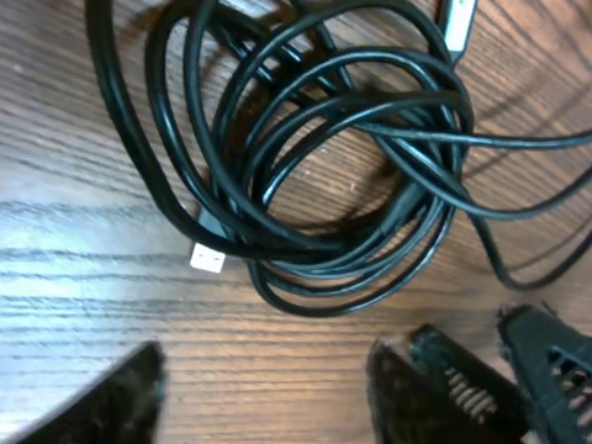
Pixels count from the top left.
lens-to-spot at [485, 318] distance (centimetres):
24.7
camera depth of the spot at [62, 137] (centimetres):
11.9
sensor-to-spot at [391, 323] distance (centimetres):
21.7
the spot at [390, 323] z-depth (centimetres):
21.6
